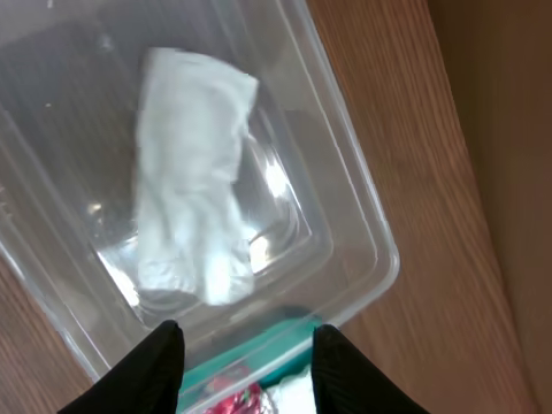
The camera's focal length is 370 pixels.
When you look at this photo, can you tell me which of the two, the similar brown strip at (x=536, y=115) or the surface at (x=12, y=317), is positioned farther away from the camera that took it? The similar brown strip at (x=536, y=115)
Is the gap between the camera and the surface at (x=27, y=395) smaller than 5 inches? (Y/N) N
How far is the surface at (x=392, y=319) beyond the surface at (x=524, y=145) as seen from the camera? ~2.2 inches
